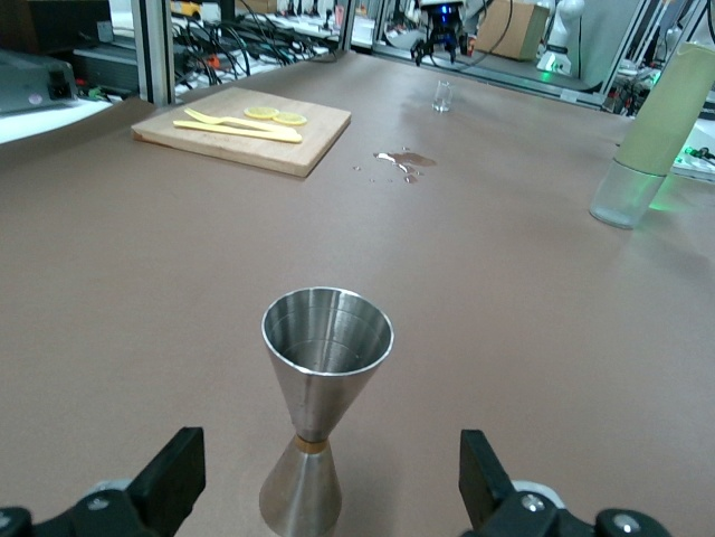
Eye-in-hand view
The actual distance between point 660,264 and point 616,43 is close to 221.4 centimetres.
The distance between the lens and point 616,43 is 218.2 centimetres.
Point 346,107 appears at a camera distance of 91.9 centimetres.
